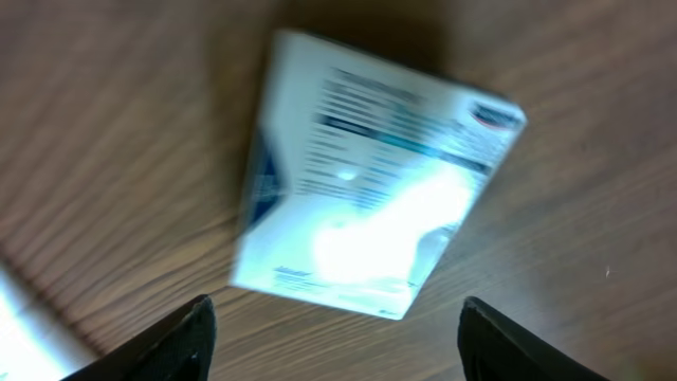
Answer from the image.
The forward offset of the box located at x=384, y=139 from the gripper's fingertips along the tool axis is 4.2 cm.
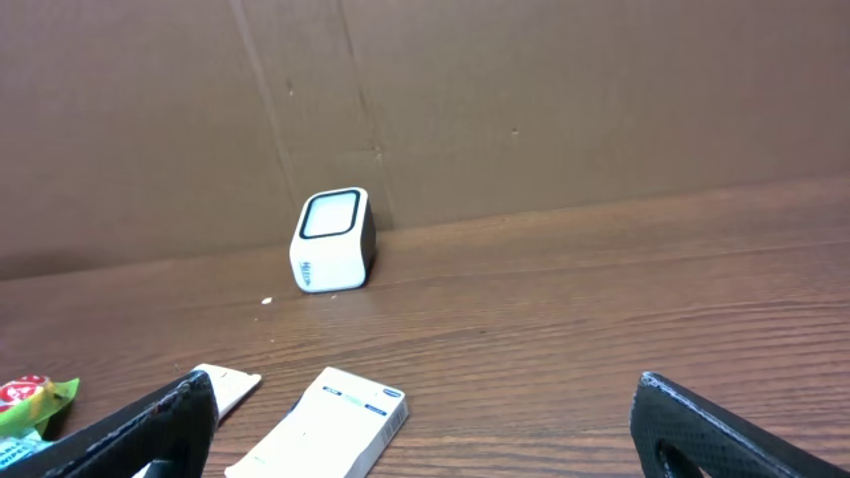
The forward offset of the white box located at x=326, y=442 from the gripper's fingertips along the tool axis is 13.3 cm.
